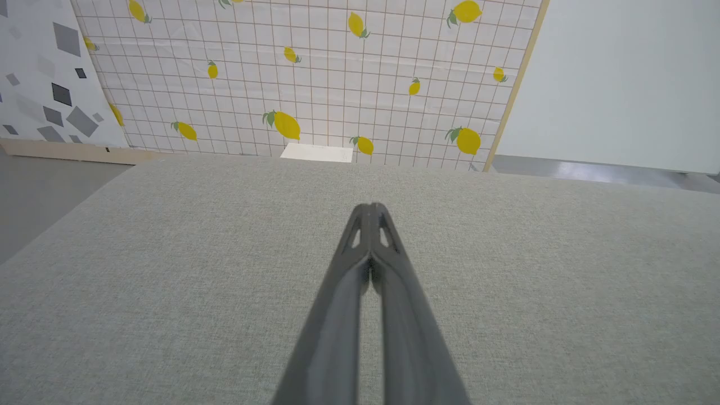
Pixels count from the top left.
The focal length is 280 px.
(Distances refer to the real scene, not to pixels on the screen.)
From point 55,278, how far is point 385,64? A rough figure will do.
About 31 inches.
Compute the norm of the vector from point 272,271 to point 643,296. A rough figure will do.
About 13 inches.
Which is more close to camera, point 534,216 or point 643,296?
Point 643,296.
Guess how far point 476,327 is from the lens. A rough figure will do.
About 8 inches.
Does the gap between the lens and point 385,64 exceed 45 inches?
No.
Please compute the straight-line distance between point 476,327 and point 534,216. A rough figure will do.
About 7 inches.
the depth at point 293,174? A rough figure will do.
About 15 inches.
At what distance from the camera does point 55,278 appear? A rough figure will do.
About 9 inches.
